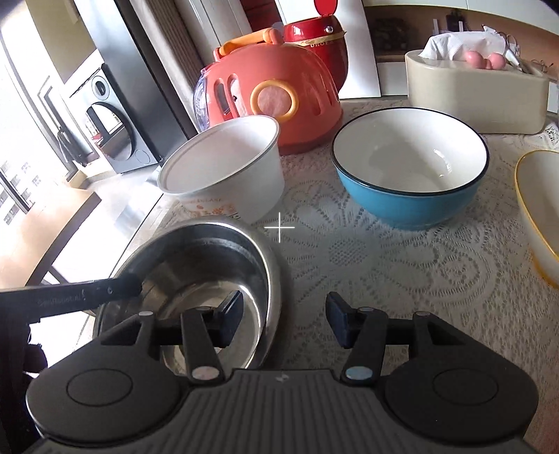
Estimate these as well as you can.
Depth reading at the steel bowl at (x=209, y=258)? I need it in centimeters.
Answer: 19.2 cm
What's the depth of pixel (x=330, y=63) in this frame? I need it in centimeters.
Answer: 92.2 cm
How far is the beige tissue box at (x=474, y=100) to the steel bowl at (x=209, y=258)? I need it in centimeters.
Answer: 36.0 cm
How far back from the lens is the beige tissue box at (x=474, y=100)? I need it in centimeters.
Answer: 23.2 cm
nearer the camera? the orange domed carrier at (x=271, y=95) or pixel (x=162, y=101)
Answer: the orange domed carrier at (x=271, y=95)
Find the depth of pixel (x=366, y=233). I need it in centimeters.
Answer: 23.3 cm
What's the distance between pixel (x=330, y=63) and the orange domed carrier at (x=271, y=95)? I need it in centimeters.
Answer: 88.0 cm
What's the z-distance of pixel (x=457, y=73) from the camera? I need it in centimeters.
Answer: 21.4 cm
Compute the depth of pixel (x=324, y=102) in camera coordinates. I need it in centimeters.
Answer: 30.6 cm
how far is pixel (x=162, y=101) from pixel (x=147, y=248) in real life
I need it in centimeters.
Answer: 140.8 cm
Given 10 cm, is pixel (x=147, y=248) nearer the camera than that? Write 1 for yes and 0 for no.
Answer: 0
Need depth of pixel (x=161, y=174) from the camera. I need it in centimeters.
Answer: 27.6 cm
